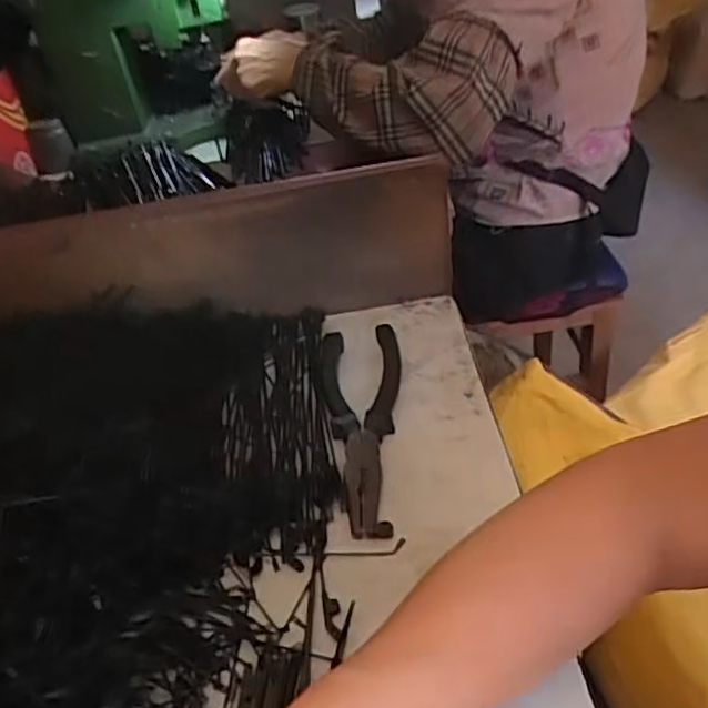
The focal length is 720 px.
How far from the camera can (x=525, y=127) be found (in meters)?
0.907

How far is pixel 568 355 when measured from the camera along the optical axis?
3.718 feet

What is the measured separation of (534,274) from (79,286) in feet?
2.159

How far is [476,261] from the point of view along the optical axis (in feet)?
3.259

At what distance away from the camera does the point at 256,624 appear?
37.6 cm

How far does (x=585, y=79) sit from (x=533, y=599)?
28.79 inches

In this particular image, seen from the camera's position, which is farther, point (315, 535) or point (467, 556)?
point (315, 535)

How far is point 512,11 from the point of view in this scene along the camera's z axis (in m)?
0.750

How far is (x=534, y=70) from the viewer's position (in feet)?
2.715

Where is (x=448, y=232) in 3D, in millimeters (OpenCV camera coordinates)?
(78, -100, 590)

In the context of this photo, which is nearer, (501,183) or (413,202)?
(413,202)

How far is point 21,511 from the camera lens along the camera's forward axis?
0.383 metres

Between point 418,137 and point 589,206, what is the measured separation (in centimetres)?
30.7

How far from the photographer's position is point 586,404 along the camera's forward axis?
72.9 cm

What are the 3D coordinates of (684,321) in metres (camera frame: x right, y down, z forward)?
(0.865, -0.086, 1.879)

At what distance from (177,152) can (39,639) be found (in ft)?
2.212

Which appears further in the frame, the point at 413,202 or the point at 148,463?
the point at 413,202

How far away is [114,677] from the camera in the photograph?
0.335 m

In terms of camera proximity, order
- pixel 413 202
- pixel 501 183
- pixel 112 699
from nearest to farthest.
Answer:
1. pixel 112 699
2. pixel 413 202
3. pixel 501 183

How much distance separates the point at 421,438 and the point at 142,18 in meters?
0.758

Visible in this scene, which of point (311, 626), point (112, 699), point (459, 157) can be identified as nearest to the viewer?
point (112, 699)

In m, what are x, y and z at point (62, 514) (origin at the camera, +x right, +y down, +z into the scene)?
(-0.157, 0.086, 0.387)

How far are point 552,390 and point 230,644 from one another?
452mm
